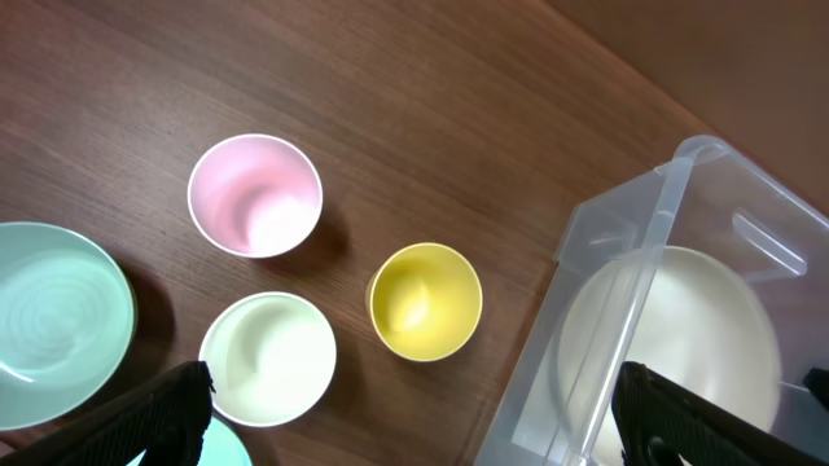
1. How wide does the pink cup near (x=255, y=194) measure, in inches?
around 3.1 inches
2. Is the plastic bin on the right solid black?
No, the plastic bin on the right is clear.
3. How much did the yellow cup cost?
Can't tell from the photo.
4. what is distance of the pink cup near (x=255, y=194) to the camera
Answer in inches.
around 13.0 inches
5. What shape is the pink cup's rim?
Round.
